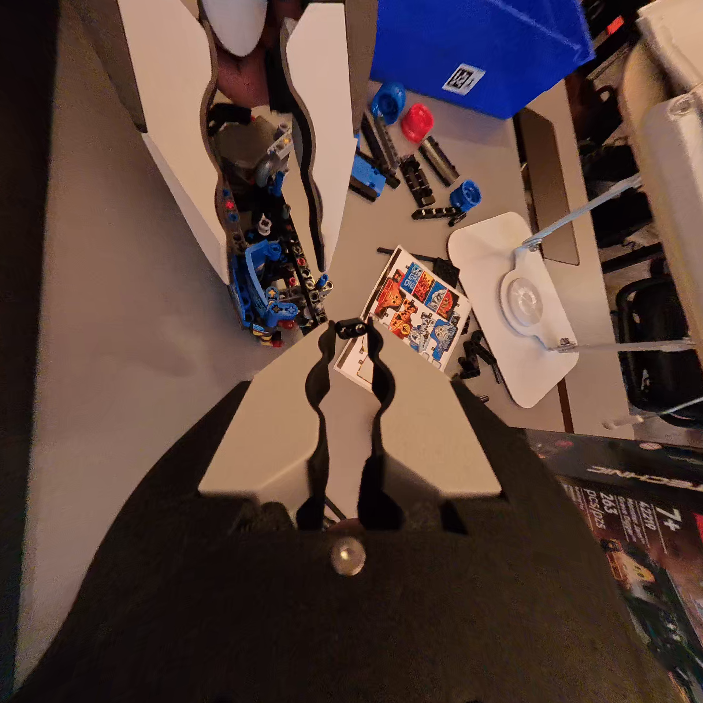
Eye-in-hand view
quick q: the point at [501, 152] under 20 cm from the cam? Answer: no
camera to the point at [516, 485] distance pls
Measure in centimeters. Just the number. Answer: 6.5
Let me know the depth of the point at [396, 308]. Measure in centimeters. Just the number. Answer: 28.9
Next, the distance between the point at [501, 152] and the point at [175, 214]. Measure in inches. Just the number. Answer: 17.0
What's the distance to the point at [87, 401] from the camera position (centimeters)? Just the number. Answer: 17.5
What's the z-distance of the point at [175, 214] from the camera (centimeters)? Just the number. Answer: 21.3
